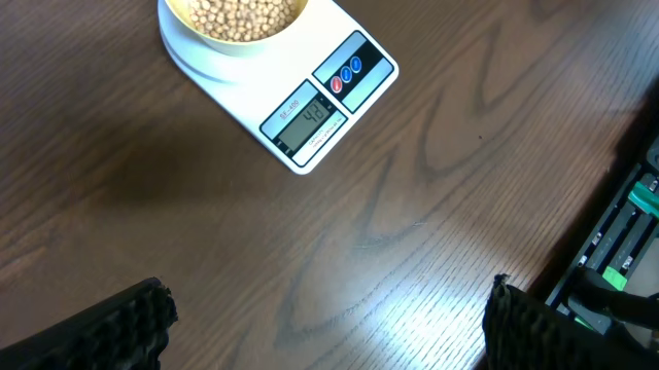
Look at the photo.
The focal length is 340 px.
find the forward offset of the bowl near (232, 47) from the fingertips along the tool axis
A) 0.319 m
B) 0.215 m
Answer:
B
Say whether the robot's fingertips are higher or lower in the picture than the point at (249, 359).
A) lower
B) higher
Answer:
B
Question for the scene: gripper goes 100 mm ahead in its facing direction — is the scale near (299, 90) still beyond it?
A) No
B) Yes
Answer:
B
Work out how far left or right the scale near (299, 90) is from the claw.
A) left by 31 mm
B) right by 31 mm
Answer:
A
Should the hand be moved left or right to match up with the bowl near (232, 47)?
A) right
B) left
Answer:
B
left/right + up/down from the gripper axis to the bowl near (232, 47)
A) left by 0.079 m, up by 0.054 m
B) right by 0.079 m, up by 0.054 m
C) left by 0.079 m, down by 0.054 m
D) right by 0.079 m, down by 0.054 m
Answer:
A
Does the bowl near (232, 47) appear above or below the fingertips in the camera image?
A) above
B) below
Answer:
A
